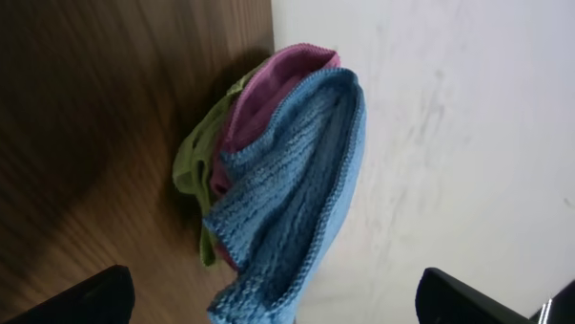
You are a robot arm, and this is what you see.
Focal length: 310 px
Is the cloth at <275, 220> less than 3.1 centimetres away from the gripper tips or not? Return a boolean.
False
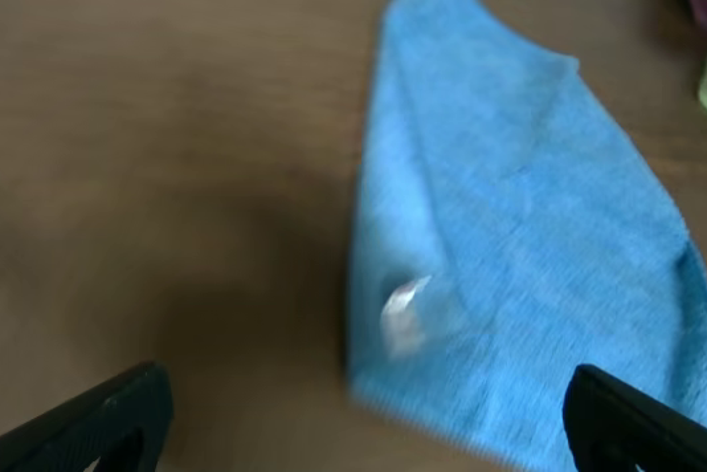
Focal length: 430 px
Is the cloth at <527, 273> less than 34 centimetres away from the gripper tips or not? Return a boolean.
True
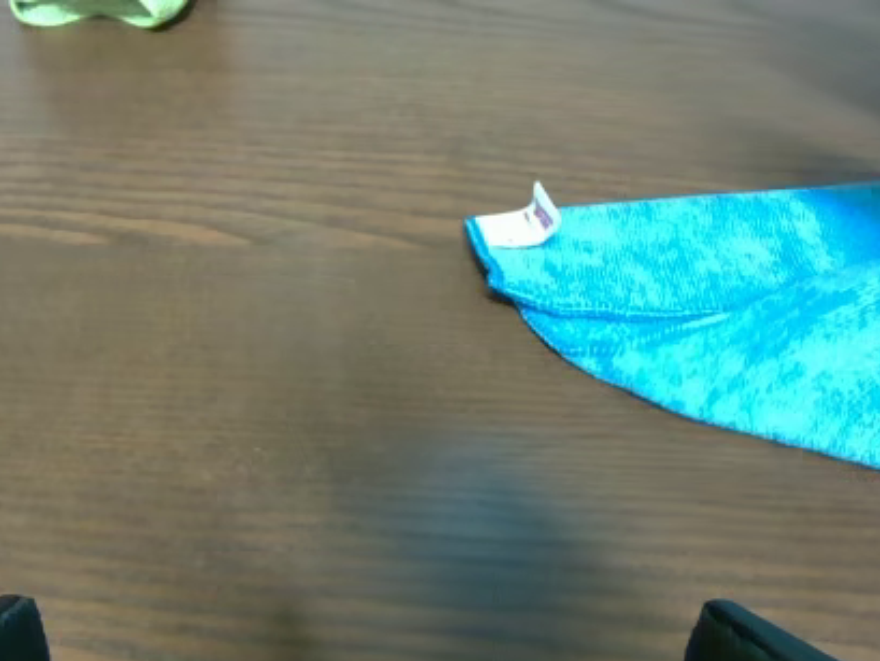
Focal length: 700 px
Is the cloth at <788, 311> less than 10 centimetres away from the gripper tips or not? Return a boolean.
False
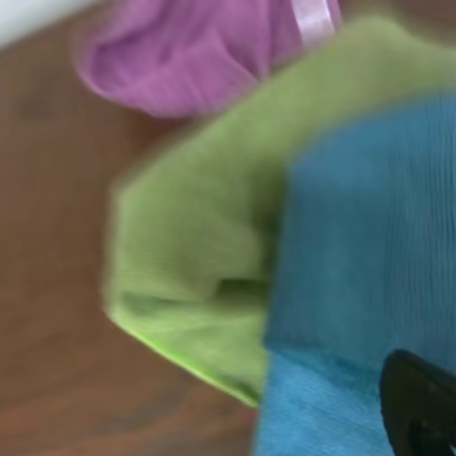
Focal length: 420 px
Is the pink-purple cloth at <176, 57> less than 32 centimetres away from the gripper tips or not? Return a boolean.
True
